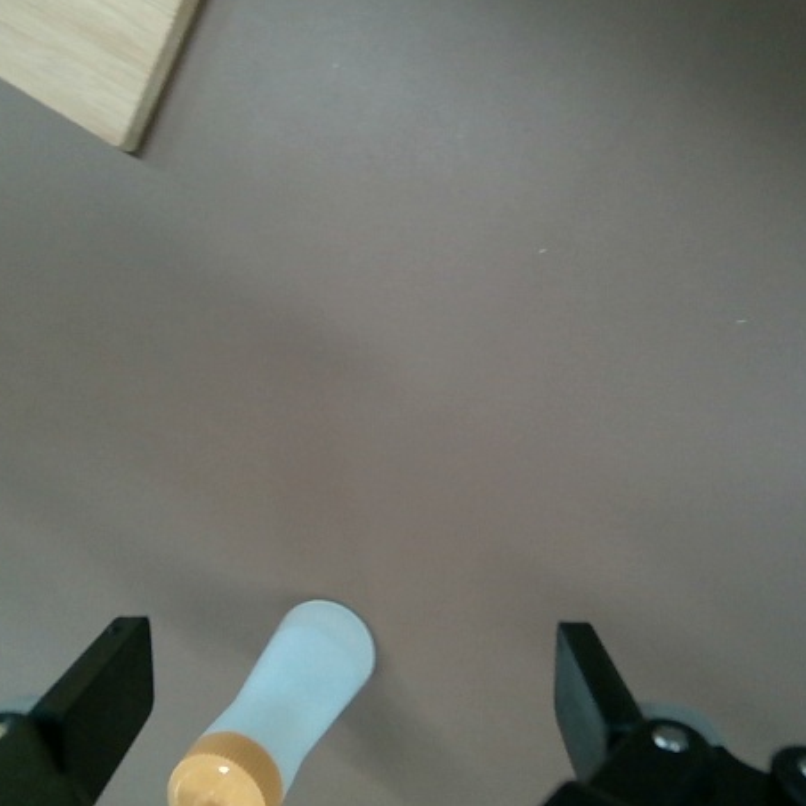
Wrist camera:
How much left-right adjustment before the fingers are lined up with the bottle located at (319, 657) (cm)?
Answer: 3.9 cm left
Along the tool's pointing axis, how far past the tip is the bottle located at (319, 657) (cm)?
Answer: around 24.0 cm
